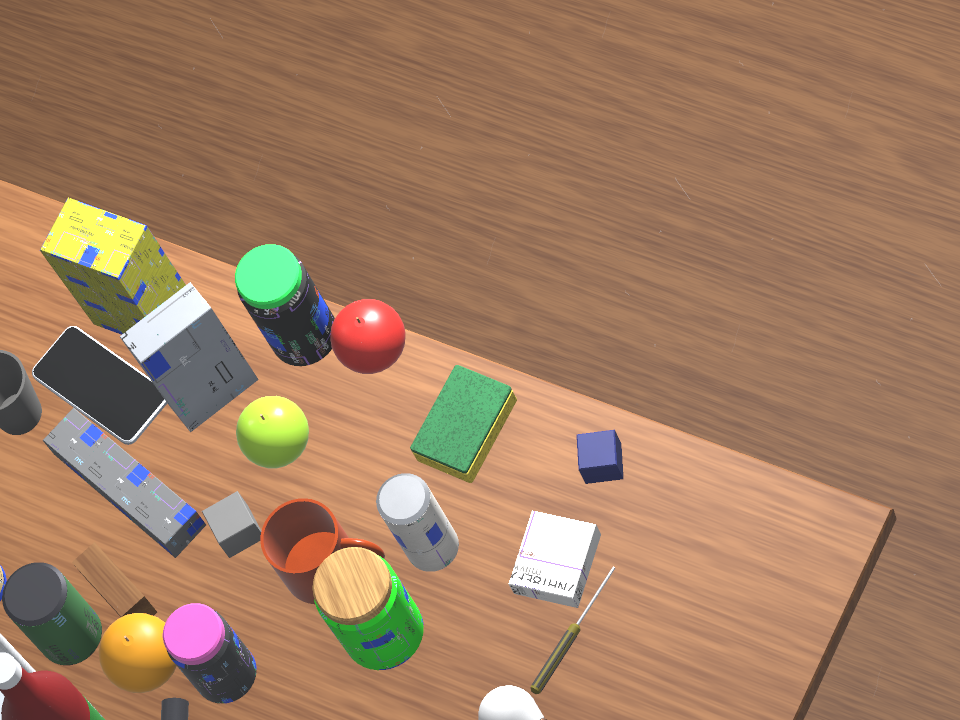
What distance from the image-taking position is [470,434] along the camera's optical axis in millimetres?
3929

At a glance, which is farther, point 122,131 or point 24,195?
point 122,131

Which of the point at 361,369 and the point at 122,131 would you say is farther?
the point at 122,131

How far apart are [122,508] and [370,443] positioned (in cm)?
25.6

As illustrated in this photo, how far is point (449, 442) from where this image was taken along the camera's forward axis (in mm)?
3930

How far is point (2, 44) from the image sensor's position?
5365 millimetres

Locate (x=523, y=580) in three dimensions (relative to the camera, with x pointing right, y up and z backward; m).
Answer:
(0.042, -0.214, -3.857)

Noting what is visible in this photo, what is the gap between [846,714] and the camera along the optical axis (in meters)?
4.723

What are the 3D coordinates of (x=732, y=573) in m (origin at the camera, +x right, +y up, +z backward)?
(0.244, -0.206, -3.844)

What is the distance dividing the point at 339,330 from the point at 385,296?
43.88 inches

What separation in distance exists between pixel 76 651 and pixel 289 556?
230 millimetres

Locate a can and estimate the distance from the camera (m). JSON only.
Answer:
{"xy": [52, 613], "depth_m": 3.848}

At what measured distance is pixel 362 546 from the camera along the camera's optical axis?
12.662ft

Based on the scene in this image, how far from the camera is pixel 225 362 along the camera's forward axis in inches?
156.49

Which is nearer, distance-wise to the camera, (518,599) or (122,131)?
(518,599)

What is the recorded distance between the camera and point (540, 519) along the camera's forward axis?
387.9 centimetres

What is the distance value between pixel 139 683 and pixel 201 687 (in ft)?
0.211

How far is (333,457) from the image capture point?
156.96 inches
